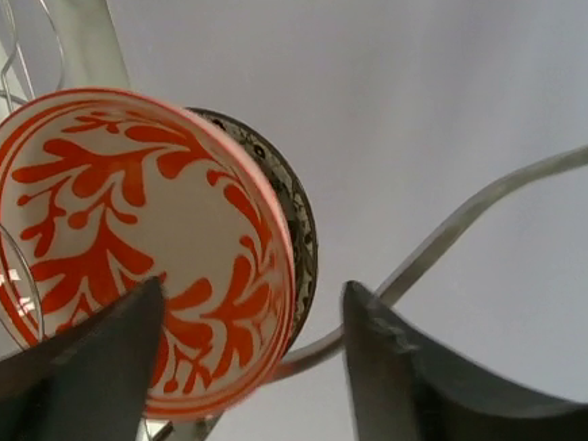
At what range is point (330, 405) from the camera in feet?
1.316

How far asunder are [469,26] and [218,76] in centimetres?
15.9

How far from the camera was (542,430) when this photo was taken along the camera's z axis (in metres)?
0.045

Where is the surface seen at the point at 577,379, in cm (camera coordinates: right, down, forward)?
(21.5, 12.0, 40.4)

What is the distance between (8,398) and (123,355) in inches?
1.79

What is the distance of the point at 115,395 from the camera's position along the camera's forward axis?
10.5cm

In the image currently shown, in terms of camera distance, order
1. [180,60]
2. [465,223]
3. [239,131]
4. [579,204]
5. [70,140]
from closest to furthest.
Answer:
[70,140]
[239,131]
[465,223]
[180,60]
[579,204]

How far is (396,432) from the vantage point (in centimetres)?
8.5

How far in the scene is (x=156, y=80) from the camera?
1.095ft

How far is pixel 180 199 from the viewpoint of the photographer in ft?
0.570

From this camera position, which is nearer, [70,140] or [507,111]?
[70,140]

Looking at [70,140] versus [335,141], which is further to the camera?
[335,141]

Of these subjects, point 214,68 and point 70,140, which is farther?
point 214,68

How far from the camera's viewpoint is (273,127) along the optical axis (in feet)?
1.144

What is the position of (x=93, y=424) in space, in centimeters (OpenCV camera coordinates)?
(-3.6, 3.7, 9.3)

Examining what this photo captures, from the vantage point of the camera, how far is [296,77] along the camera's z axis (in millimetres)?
340

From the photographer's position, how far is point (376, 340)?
0.102m

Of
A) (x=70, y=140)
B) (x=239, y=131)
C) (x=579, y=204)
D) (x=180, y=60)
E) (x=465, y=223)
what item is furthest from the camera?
(x=579, y=204)

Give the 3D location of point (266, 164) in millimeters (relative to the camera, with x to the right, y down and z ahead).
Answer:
(-10, -21, 202)

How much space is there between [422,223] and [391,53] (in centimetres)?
11.5

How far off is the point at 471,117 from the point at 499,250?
0.095 m

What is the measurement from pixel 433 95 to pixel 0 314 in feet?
0.918
